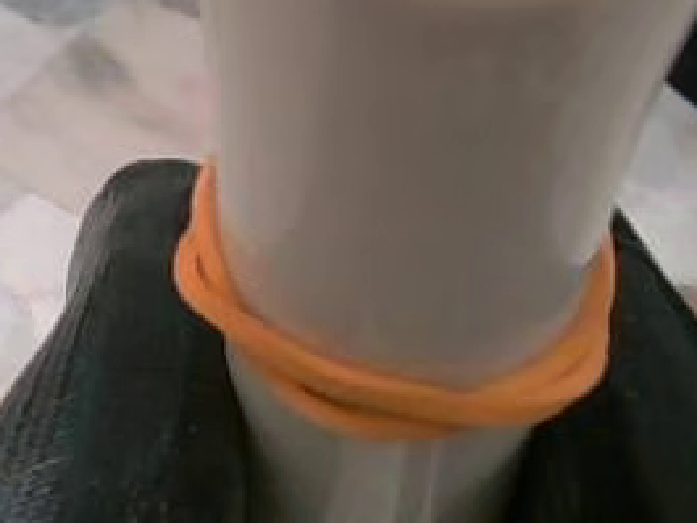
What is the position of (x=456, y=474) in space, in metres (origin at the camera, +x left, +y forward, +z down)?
(-0.007, 0.070, 0.013)

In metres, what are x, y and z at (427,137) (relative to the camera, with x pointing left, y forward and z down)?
(-0.005, 0.065, -0.008)

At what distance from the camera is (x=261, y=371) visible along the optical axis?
6.3 cm

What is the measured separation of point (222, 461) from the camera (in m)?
0.066

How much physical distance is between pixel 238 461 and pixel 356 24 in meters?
0.028

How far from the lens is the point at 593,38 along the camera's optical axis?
0.063 m

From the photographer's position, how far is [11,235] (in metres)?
1.099

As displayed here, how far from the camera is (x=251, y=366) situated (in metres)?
0.064

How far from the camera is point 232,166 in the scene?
0.202ft

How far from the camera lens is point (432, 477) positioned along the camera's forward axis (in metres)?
0.069

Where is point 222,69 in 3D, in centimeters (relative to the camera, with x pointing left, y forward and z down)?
(0.8, 6.7, -1.2)

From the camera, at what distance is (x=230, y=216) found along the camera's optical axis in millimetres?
61

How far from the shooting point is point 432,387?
0.206 feet

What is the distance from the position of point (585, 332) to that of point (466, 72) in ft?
0.057
